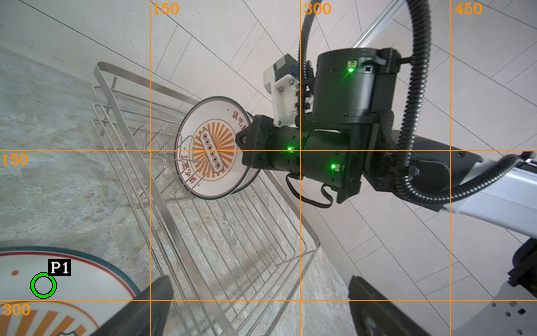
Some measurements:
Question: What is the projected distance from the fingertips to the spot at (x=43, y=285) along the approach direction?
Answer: 0.048 m

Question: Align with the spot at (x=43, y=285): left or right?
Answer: Left

